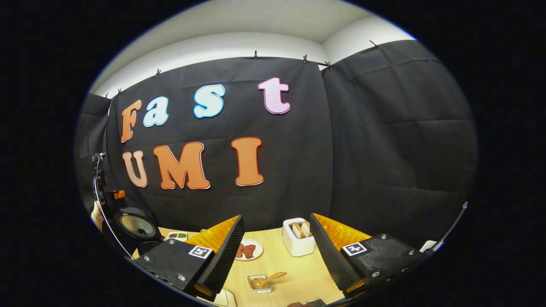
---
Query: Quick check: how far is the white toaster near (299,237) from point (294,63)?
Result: 1.142 meters
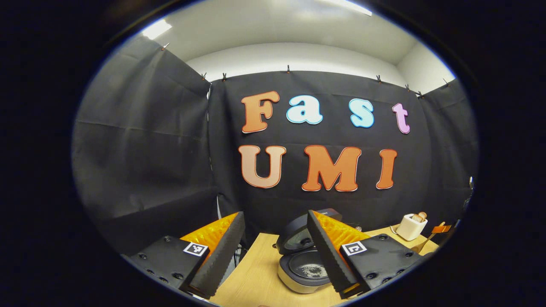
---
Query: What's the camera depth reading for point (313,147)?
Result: 0.772 meters
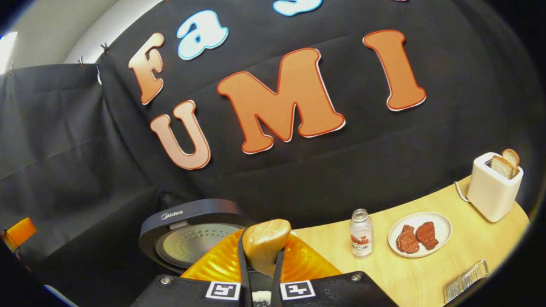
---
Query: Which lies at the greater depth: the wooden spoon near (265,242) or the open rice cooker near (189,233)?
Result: the open rice cooker
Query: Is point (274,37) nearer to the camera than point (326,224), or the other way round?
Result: point (274,37)
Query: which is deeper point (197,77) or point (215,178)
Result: point (215,178)
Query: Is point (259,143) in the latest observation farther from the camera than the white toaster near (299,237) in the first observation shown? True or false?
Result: true
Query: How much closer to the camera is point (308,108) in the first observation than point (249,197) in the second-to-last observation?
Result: 0.129 meters
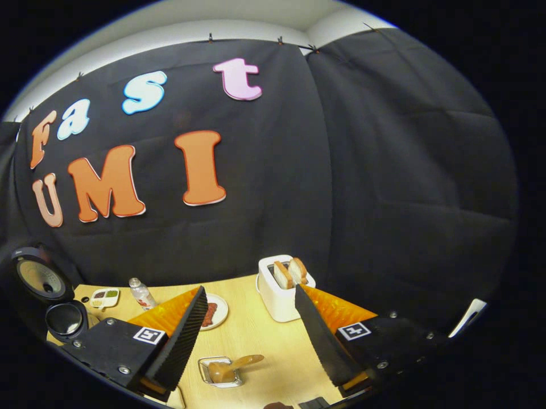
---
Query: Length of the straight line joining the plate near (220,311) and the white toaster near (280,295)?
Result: 0.246 meters
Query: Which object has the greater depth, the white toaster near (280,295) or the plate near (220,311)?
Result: the plate
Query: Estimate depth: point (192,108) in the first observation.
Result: 0.621 meters
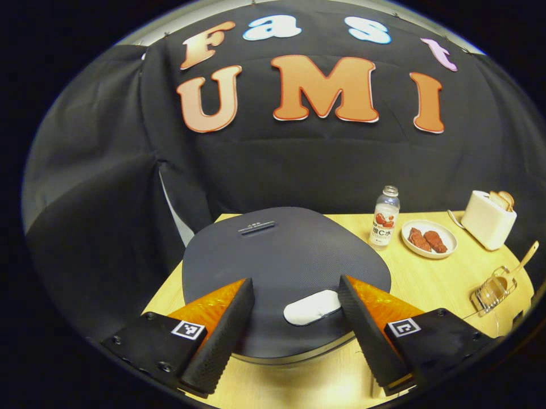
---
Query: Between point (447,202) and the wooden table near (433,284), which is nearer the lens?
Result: the wooden table near (433,284)
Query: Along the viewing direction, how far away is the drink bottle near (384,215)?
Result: 0.356 meters
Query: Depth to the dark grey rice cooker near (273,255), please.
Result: 0.184 meters
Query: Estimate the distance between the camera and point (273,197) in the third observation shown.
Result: 0.721 meters
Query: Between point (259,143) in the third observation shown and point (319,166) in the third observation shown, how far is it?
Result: 0.218 meters
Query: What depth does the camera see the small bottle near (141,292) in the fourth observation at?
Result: 0.372 meters
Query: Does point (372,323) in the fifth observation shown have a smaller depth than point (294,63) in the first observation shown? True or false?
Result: true
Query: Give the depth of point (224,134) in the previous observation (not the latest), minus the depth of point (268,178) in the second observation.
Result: -0.263 meters
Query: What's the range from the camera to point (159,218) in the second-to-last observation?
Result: 0.570 meters
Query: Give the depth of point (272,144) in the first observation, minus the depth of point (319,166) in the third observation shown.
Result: 0.116 meters
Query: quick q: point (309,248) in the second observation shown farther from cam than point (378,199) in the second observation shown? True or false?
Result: false
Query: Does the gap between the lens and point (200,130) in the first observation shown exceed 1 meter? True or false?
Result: false
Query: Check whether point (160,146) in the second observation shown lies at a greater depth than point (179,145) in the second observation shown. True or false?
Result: false
